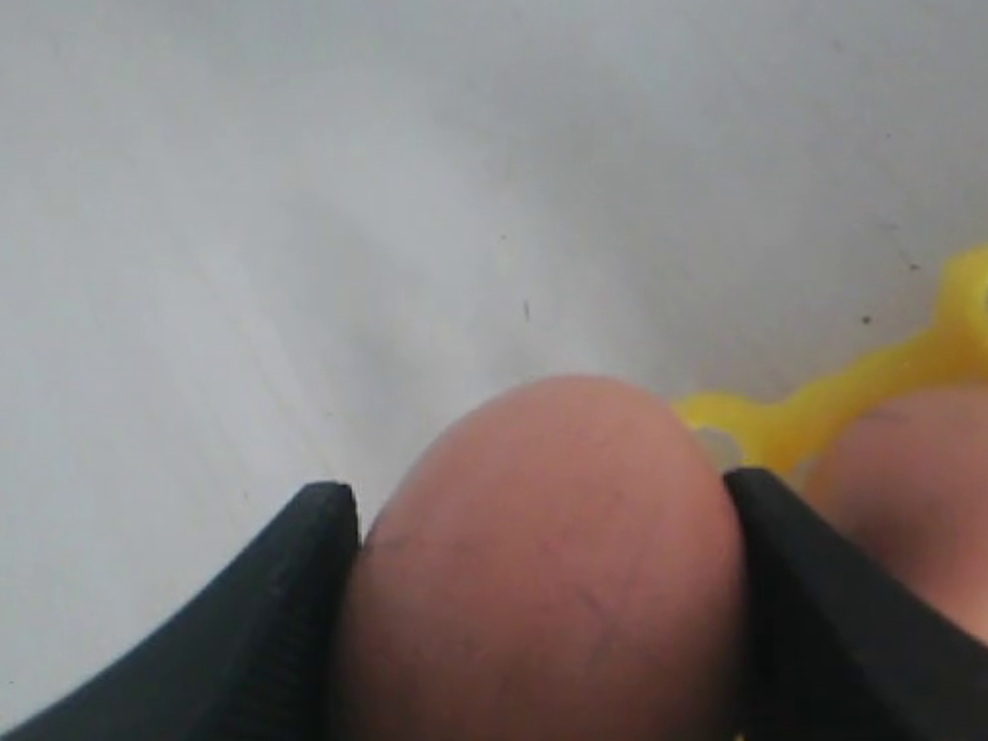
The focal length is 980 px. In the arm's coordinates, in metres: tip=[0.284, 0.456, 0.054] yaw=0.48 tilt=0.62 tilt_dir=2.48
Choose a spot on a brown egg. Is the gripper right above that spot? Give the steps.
Brown egg: at (545, 616)
Going straight down, the gripper lands at: (535, 549)
Offset right in the image ≈ 0.009 m
Offset up in the image ≈ -0.004 m
Image right, in the arm's axes = (cos(yaw), sin(yaw)) = (cos(0.48), sin(0.48)) = (0.887, 0.462)
Image up, in the arm's axes = (-sin(yaw), cos(yaw)) = (-0.462, 0.887)
Move = offset right * image right + offset up * image up = 0.009 * (0.887, 0.462) + (-0.004) * (-0.462, 0.887) = (0.010, 0.001) m
Target = tip + move = (0.284, 0.456) + (0.010, 0.001) = (0.294, 0.457) m
Distance to move = sqrt(0.010^2 + 0.001^2) = 0.010 m
Lined up (within 0.02 m)? 0.010 < 0.02, so yes
